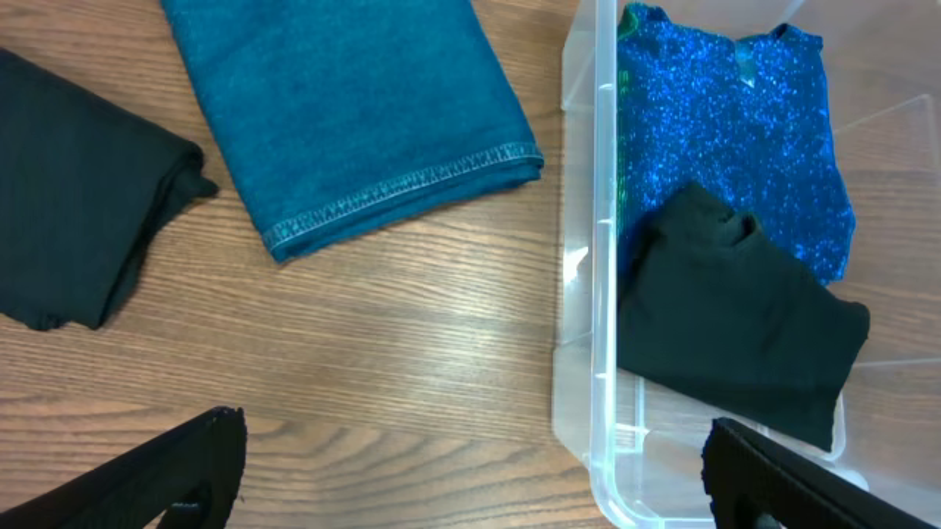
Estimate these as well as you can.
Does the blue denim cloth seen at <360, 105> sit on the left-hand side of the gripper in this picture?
yes
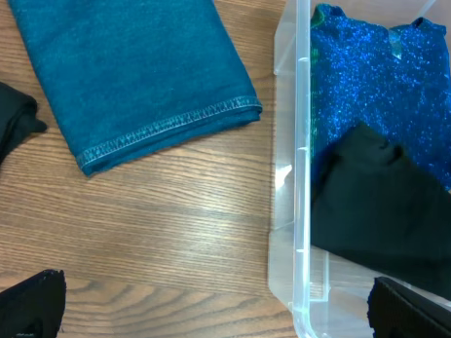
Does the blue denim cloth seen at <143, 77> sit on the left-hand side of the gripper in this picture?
yes
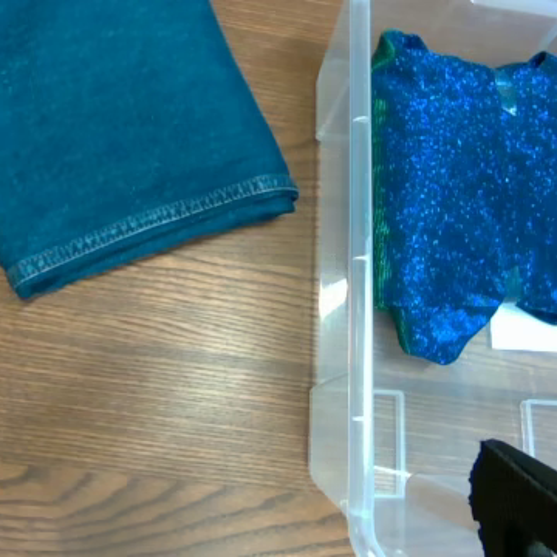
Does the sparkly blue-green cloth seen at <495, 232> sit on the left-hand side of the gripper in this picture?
no
